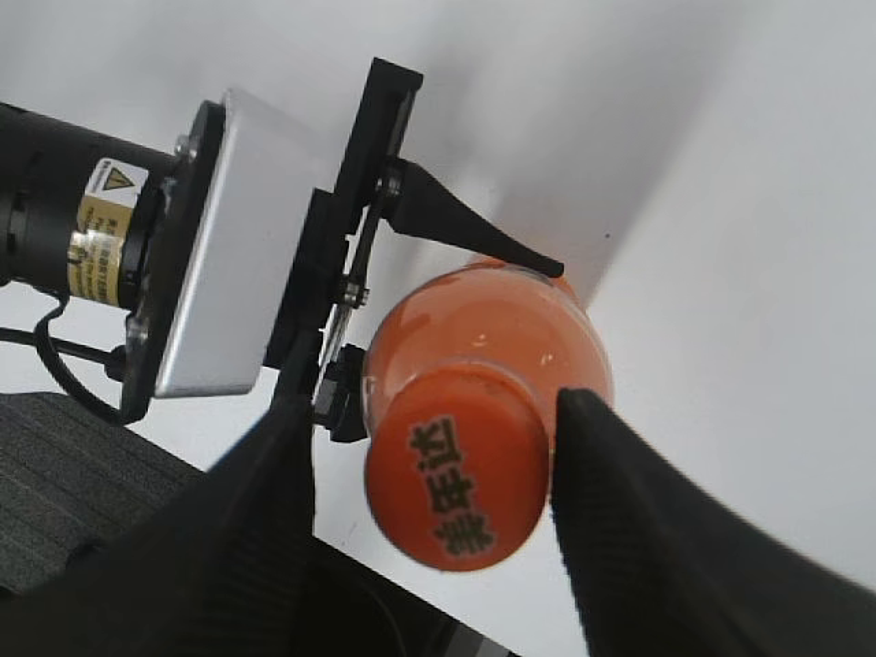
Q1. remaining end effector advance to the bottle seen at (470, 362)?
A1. 0.7 cm

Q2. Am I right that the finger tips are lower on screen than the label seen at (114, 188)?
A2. Yes

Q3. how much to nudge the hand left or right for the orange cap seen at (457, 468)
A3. Right by 0.3 cm

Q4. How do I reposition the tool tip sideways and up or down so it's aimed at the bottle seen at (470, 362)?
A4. Right by 0.7 cm, then up by 1.3 cm

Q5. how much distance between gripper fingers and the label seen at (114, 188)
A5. 15.3 cm

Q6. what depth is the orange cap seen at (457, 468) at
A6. 10.7 cm

